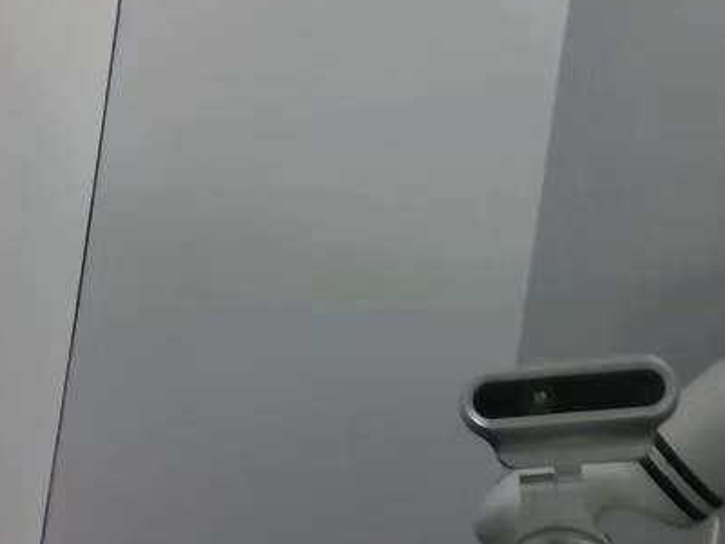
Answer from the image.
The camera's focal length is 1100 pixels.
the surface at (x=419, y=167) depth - 920 millimeters
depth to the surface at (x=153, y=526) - 952 millimeters
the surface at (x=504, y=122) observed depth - 911 millimeters
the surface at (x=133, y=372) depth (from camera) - 952 millimeters
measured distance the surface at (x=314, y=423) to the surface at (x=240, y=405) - 66 millimeters
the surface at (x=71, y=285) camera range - 942 millimeters
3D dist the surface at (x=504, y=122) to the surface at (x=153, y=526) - 457 millimeters
